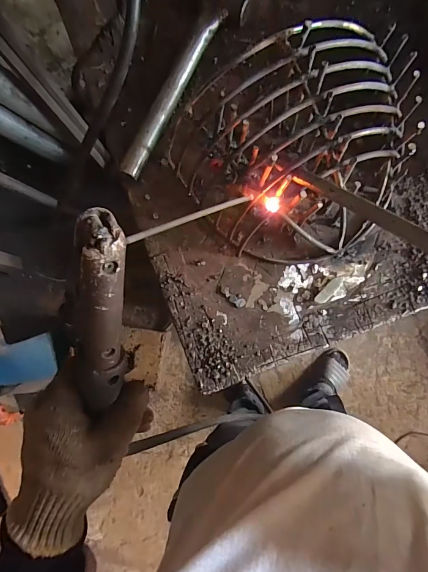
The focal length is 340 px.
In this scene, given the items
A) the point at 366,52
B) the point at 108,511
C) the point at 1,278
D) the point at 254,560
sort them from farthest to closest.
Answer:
1. the point at 108,511
2. the point at 1,278
3. the point at 366,52
4. the point at 254,560

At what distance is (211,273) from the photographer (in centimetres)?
37.3

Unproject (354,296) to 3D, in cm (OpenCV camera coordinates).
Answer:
(15.0, 1.1, 36.7)

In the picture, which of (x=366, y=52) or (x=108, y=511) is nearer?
(x=366, y=52)

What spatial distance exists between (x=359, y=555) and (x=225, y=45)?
498mm

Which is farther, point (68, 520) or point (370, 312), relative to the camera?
point (370, 312)

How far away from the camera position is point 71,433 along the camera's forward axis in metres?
0.258

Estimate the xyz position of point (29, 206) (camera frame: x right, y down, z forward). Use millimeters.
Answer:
(-576, -249, 1074)

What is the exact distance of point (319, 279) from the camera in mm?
372

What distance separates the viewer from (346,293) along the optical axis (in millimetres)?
368

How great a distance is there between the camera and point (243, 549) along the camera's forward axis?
8.79 inches

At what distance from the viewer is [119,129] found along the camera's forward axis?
394mm

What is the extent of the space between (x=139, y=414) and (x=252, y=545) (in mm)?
123

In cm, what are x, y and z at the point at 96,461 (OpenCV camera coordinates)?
(-8.8, 13.2, 26.0)

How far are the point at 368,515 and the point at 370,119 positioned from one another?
0.386 meters

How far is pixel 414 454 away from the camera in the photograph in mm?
1179

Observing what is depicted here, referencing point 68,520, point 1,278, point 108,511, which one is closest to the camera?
point 68,520

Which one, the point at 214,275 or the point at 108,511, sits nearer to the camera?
the point at 214,275

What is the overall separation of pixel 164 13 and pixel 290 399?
1.130 m

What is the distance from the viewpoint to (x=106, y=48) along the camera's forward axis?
0.382m

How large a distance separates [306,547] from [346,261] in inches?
10.30

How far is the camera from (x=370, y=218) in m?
0.247

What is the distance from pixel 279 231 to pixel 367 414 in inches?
42.09
